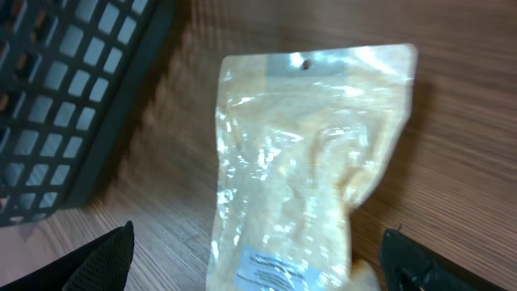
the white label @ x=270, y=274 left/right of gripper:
right
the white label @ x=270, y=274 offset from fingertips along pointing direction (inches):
2.5
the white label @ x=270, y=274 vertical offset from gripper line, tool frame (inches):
3.7 down
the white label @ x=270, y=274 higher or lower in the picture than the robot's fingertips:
lower
